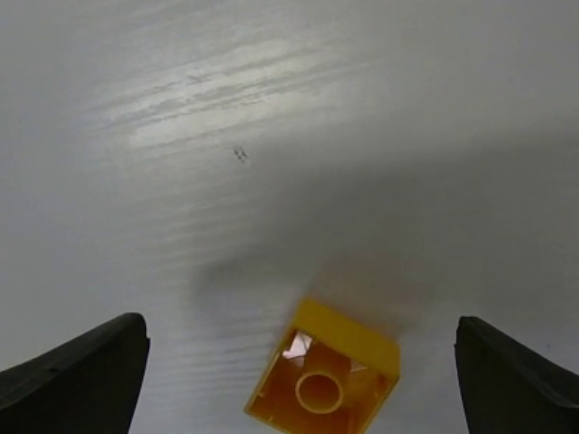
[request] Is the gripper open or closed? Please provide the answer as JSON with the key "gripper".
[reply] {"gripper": "open"}
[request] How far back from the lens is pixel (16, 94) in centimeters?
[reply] 17 centimeters
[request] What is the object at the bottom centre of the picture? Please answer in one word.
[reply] Brick
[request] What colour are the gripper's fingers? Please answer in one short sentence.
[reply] The gripper's fingers are black.
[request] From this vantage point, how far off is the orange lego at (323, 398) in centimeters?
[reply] 15 centimeters
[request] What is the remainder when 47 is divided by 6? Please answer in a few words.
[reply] The remainder is 5
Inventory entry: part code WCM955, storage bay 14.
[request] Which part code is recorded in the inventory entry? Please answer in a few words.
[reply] Part code WCM955
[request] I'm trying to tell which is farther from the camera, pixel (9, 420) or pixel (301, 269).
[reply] Pixel (301, 269)
